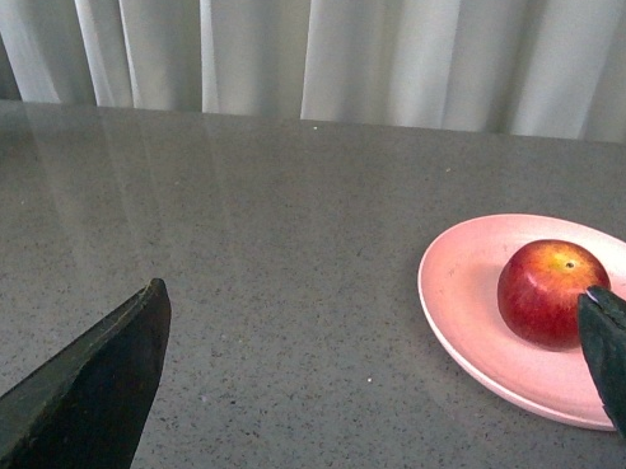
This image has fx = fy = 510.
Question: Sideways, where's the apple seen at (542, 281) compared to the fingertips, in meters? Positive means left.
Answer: -0.149

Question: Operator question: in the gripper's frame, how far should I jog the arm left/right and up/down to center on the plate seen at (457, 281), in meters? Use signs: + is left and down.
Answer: -0.111, 0.221

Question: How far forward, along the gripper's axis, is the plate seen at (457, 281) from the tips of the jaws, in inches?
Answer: 10.7

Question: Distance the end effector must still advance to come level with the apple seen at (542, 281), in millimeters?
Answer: 203

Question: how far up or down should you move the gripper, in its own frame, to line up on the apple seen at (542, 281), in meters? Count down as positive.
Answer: 0.165

